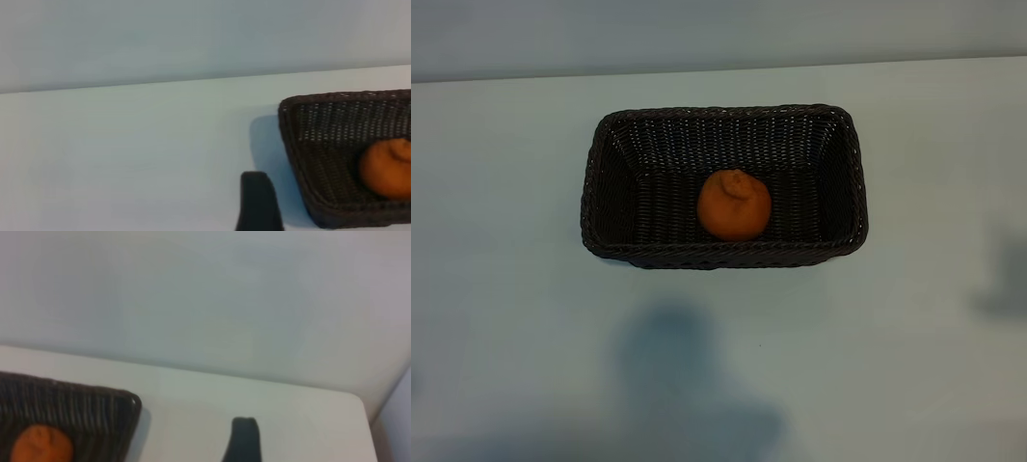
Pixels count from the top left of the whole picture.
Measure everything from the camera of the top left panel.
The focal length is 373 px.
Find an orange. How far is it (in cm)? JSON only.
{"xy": [386, 169], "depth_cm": 54.9}
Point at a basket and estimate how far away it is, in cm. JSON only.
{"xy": [339, 100], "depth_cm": 62.6}
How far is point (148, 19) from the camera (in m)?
0.720
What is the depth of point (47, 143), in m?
0.643
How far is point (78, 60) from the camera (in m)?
0.762
